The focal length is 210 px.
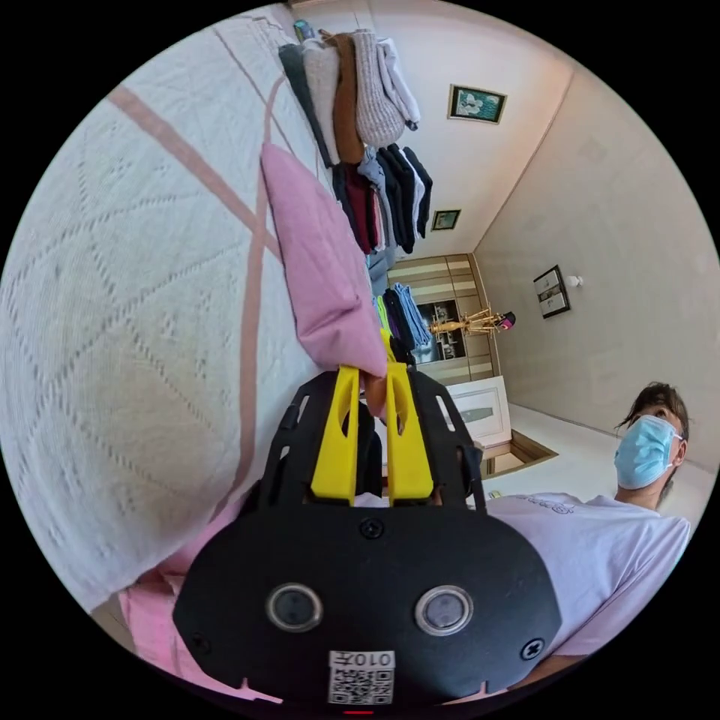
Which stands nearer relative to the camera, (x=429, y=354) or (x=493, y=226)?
(x=493, y=226)

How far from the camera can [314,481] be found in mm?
65

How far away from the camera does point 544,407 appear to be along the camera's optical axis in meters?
2.604

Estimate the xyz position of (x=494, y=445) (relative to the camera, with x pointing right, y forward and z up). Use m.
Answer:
(1.910, 2.555, -1.126)

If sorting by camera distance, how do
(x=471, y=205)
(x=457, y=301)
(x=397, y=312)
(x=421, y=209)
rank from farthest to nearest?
(x=457, y=301) > (x=471, y=205) > (x=397, y=312) > (x=421, y=209)

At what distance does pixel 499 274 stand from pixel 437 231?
140.5cm

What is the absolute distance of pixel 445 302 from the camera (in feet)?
14.219

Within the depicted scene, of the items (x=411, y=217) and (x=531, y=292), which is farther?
(x=531, y=292)

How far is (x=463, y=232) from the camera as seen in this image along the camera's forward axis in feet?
10.242

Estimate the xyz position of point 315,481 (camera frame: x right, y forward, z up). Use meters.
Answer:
(-0.016, 0.065, -0.039)

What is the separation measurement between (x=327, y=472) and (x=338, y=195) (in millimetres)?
776

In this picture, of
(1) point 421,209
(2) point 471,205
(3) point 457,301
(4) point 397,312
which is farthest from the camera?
(3) point 457,301

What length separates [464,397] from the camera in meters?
2.711

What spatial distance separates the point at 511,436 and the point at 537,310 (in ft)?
6.384

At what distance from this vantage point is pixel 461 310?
416.2cm

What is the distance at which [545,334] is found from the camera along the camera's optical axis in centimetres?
238.1

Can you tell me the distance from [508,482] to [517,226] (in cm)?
350.6

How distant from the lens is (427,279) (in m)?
4.251

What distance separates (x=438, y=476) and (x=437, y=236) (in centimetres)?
424.5

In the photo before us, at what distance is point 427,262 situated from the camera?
4229 millimetres

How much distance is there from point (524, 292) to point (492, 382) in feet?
5.302

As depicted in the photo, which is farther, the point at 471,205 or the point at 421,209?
the point at 471,205

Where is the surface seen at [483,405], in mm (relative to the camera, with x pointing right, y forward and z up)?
(1711, 2651, -541)
